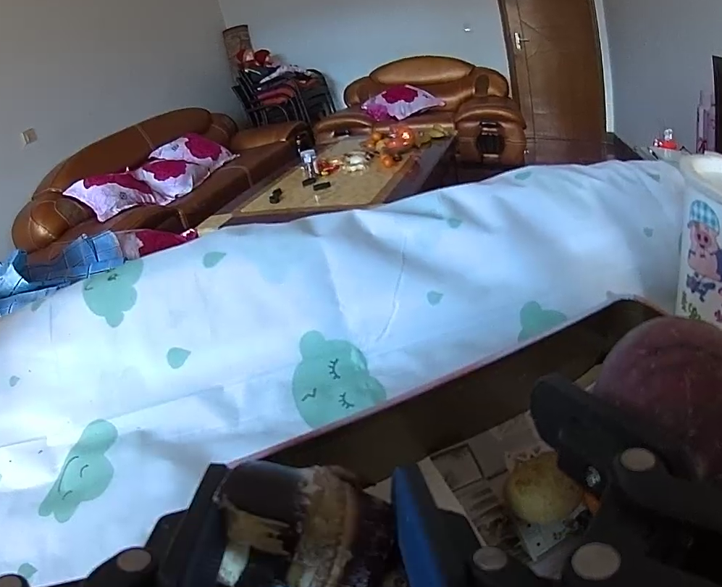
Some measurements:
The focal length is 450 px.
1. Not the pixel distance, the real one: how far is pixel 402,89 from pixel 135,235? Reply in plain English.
Pixel 402,89 and pixel 135,235 are 2.59 meters apart.
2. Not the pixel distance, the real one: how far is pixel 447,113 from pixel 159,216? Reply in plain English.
Pixel 447,113 and pixel 159,216 are 2.21 meters apart.
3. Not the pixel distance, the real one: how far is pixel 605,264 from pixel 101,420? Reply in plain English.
Pixel 605,264 and pixel 101,420 are 0.31 meters apart.
